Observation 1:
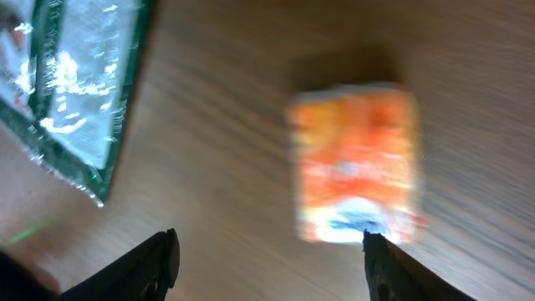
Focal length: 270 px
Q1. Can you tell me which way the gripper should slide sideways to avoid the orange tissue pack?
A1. left

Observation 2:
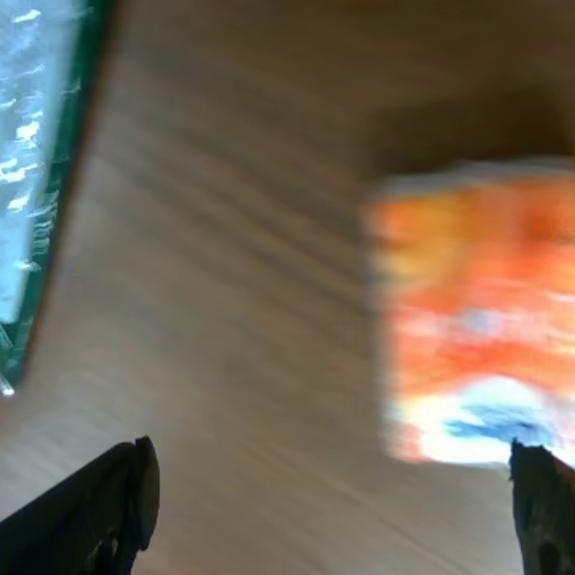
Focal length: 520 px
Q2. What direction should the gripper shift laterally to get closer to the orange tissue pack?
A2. right

